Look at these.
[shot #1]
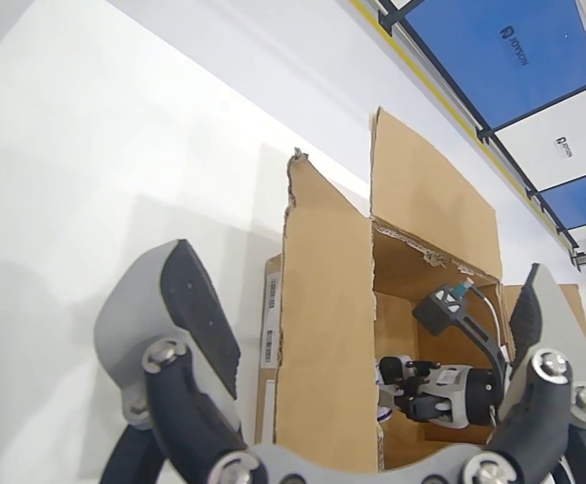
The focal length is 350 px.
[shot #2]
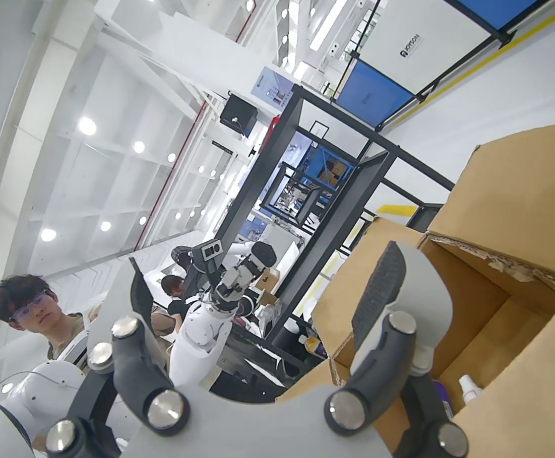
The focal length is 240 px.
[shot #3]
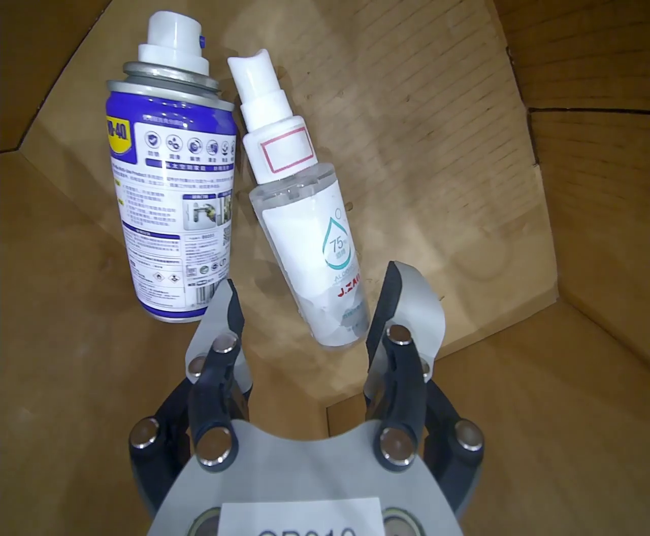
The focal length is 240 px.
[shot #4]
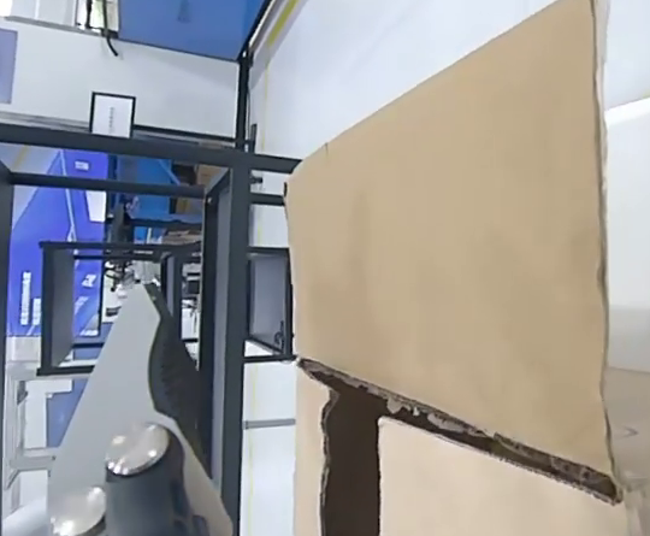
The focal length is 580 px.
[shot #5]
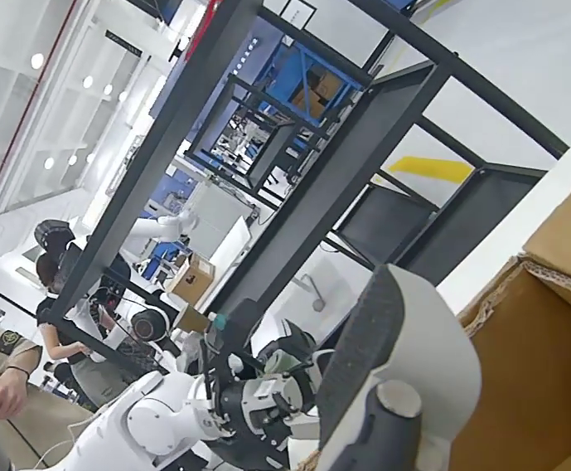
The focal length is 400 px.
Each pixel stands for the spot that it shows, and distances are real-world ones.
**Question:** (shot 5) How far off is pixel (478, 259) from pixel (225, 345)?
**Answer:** Roughly 0.4 meters.

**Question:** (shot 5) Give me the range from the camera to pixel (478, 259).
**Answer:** 0.6 meters or so.

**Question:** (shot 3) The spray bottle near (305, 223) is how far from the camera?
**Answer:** It's roughly 0.1 meters from the lens.

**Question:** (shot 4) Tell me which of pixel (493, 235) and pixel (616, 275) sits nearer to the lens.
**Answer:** Pixel (493, 235) is closest.

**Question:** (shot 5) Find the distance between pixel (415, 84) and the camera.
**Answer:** Approximately 0.7 meters.

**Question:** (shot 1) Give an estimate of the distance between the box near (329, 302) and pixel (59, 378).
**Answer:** Roughly 0.2 meters.

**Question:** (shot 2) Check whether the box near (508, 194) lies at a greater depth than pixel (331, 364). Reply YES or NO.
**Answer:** NO

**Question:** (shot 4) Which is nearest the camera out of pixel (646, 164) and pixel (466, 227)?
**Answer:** The closer one is pixel (466, 227).

